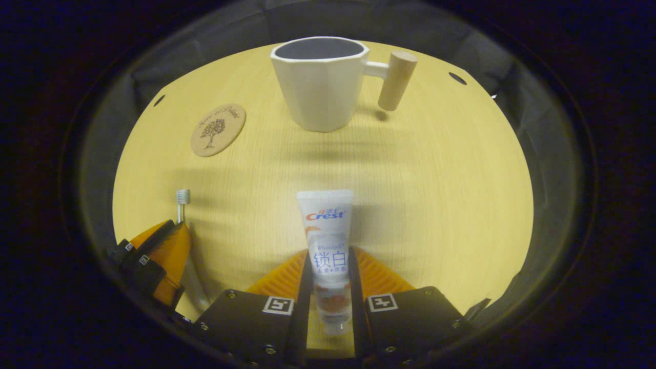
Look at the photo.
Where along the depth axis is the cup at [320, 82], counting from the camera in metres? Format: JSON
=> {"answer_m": 0.099}
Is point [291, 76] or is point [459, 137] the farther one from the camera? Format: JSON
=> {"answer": "point [459, 137]"}
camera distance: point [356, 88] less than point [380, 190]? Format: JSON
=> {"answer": true}
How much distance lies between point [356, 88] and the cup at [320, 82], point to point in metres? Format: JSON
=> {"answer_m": 0.040}
